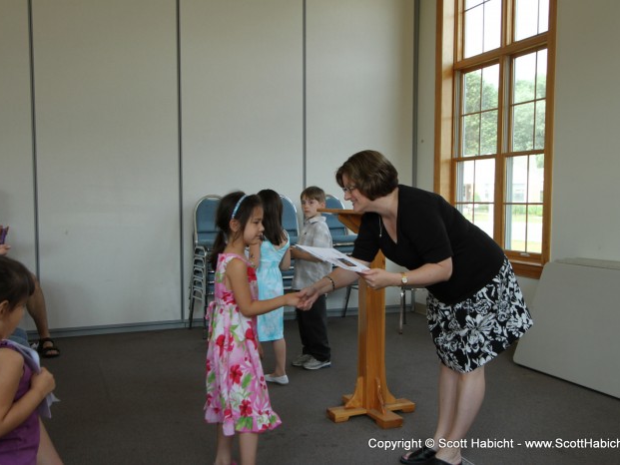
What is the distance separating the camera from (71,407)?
3.40 m

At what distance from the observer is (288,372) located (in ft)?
13.4

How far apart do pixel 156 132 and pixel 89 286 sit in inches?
59.2

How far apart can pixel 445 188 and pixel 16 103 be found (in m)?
4.05

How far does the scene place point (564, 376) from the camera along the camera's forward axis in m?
3.88

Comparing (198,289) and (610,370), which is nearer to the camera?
(610,370)

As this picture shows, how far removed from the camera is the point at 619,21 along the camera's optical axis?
4095 millimetres

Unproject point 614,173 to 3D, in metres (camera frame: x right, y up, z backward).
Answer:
(2.15, 0.42, -4.12)

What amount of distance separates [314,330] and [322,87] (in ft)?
9.28

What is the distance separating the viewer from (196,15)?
548 cm

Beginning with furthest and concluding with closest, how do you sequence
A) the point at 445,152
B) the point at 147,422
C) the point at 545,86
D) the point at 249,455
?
1. the point at 445,152
2. the point at 545,86
3. the point at 147,422
4. the point at 249,455

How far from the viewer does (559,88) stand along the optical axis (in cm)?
457

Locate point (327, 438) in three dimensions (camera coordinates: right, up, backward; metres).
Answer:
(0.09, -1.03, -2.94)

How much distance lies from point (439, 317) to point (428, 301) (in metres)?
0.11

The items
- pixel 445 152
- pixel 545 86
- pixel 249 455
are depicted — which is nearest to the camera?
pixel 249 455

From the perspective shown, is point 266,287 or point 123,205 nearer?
point 266,287

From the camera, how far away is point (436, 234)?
2.20 m

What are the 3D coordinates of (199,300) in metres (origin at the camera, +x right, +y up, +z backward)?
(-1.04, -0.64, -5.57)

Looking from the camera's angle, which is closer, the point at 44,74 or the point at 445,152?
the point at 44,74

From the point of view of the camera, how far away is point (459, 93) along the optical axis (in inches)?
236

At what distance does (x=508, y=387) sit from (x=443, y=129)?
119 inches

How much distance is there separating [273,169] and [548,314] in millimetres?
2912

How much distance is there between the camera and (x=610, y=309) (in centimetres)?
371
